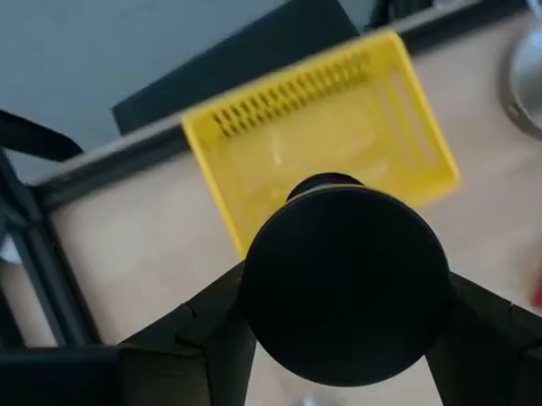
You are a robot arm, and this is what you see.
Depth reading at the black round cap near (342, 283) (mm)?
80 mm
Now find how far point (183, 340) is from the black round cap near (342, 283). (in mm)
36 mm
i need the depth for point (183, 340)
(in mm)
62 mm
